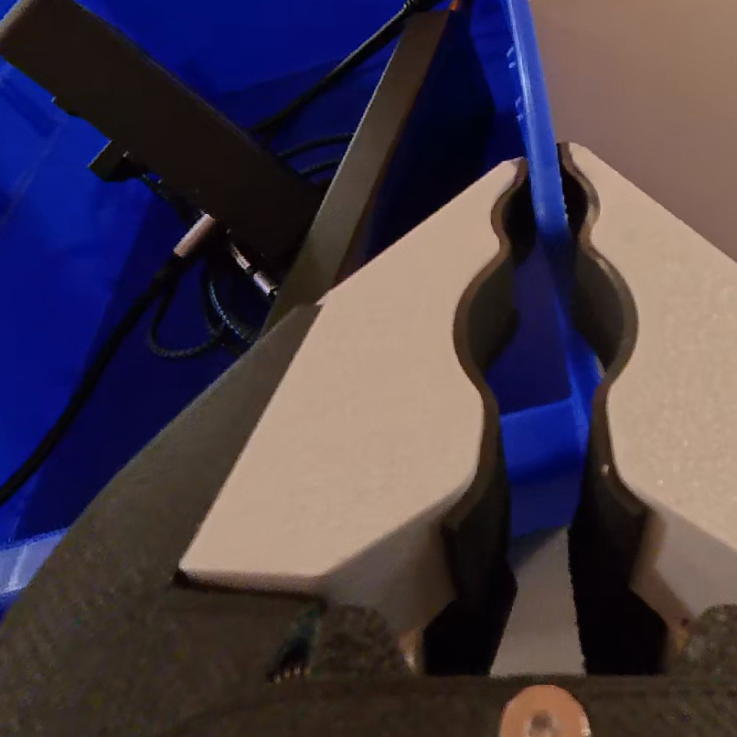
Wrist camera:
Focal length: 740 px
* **farthest of point (x=638, y=294) and point (x=118, y=218):** Point (x=118, y=218).
* **point (x=56, y=317) depth:** 12.0 inches.
* **depth at point (x=21, y=165):** 12.1 inches.
* **depth of point (x=699, y=588):** 2.6 inches.
* **measured depth of point (x=39, y=153):** 12.5 inches.
* **measured distance point (x=638, y=294) to point (x=21, y=165):** 11.0 inches.
* **distance camera to point (x=408, y=681):** 2.3 inches.
* **point (x=408, y=681) distance from point (x=39, y=153):** 12.1 inches.
